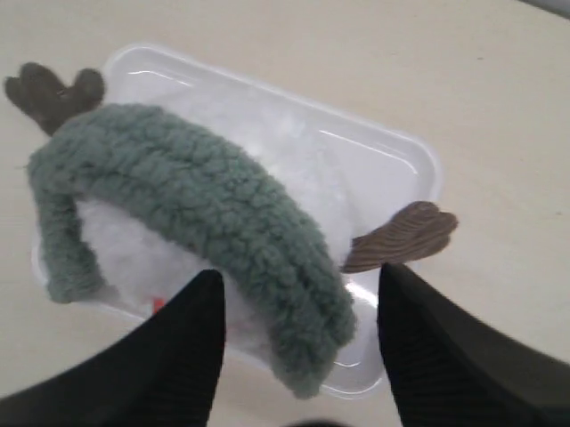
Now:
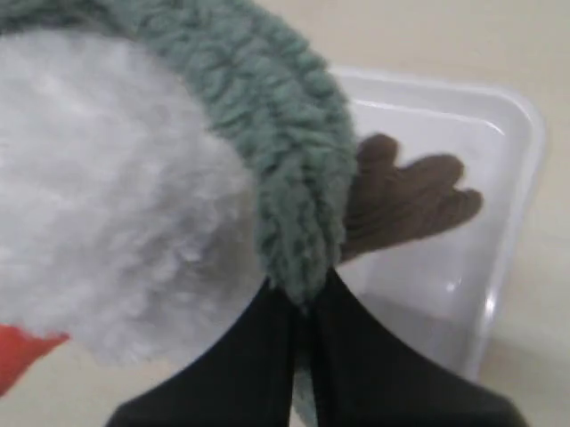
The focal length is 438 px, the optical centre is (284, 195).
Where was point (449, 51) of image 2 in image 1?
[384, 103]
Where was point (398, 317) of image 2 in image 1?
hidden
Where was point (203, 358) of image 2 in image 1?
on the gripper
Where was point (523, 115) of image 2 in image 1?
[430, 161]
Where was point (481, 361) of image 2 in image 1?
hidden
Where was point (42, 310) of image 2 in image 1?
hidden
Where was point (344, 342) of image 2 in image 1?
on the gripper
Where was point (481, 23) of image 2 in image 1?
[406, 87]
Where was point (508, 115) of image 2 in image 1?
[420, 159]
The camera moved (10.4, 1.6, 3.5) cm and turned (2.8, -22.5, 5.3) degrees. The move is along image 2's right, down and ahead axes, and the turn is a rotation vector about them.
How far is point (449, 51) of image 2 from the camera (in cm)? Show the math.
Match in image 1: (384, 103)
Lens distortion: small
Corrected for the turn = (384, 103) rotated by (-2.8, 22.5, -5.3) degrees = (582, 91)
Parallax in x = 582 − 449 = 133 px
Pixels from centre = 582 − 284 = 298 px
Depth = (focal length × move right − pixels from centre × move ahead) ÷ parallax = (438 × 10.4 − 298 × 3.5) ÷ 133 = (4555.2 − 1043) ÷ 133 = 3512.2 ÷ 133 = 26.4 cm
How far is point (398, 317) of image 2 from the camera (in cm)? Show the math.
Match in image 1: hidden, so can't triangulate
Depth by eye ≈ 24.0 cm
